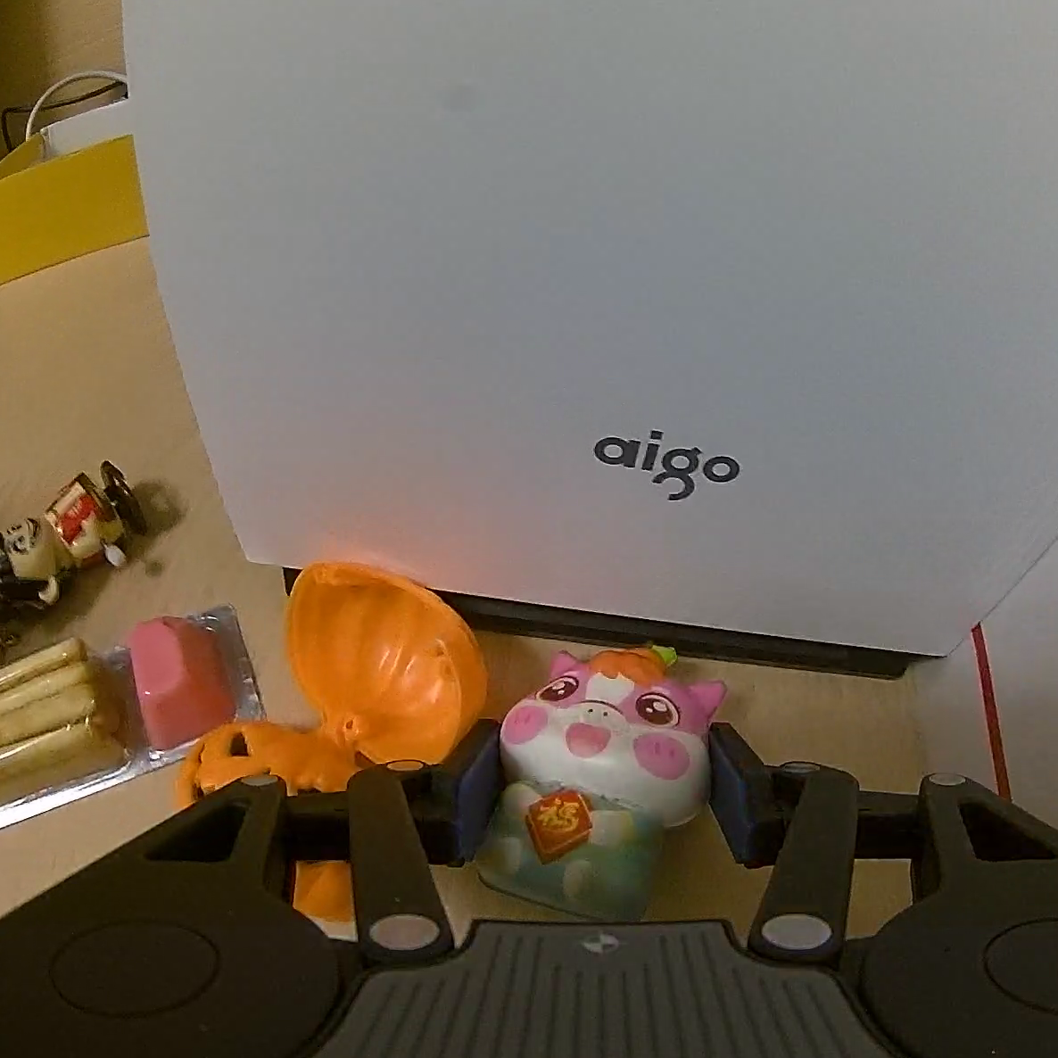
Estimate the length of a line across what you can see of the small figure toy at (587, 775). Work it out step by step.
Actual size ≈ 3.9 cm
Opposite edges: (503, 760), (705, 797)
Size in the image = sqrt((705 - 503)^2 + (797 - 760)^2) = 205 px
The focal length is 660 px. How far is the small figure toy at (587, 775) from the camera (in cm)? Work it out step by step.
Depth = focal length * actual size / size in the image = 660 * 3.9 / 205 = 12.6 cm
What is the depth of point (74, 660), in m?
0.145
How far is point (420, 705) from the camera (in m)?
0.168
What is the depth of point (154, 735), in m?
0.155
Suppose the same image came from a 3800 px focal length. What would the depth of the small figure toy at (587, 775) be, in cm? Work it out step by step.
Depth = focal length * actual size / size in the image = 3800 * 3.9 / 205 = 72.3 cm
